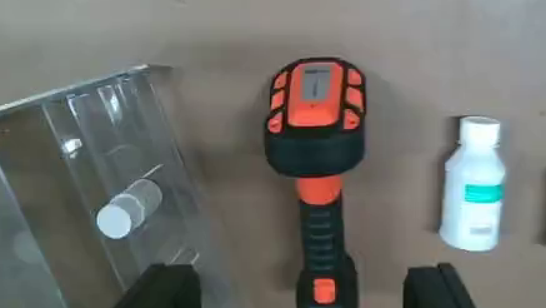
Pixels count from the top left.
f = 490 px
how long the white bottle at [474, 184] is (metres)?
0.104 metres

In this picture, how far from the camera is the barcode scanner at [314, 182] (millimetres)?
327 millimetres

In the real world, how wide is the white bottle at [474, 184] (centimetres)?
4.4 centimetres

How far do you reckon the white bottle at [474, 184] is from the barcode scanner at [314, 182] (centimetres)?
12.5 centimetres

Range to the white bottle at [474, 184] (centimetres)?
36.5 centimetres

